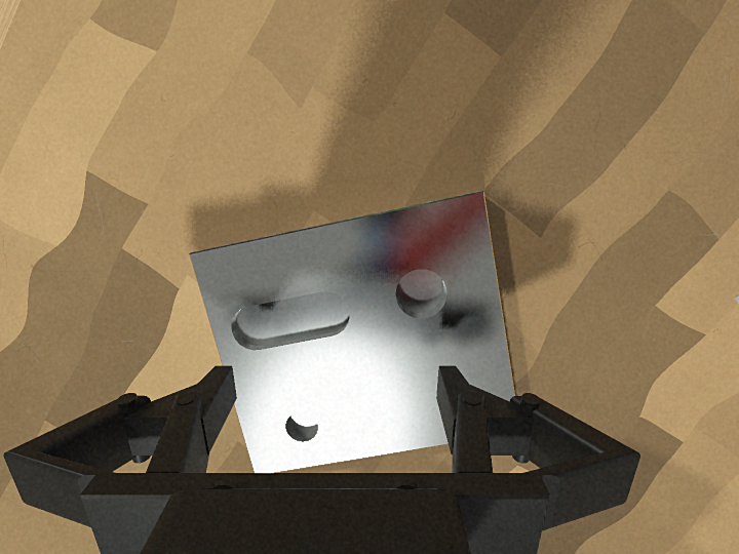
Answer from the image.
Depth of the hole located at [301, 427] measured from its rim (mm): 6 mm
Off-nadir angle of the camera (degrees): 11°
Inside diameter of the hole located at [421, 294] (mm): 18 mm
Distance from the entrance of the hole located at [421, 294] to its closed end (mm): 8 mm
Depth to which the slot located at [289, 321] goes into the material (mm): 4 mm
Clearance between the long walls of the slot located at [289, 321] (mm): 17 mm
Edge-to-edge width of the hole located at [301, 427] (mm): 13 mm
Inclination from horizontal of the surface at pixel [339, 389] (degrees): 0°
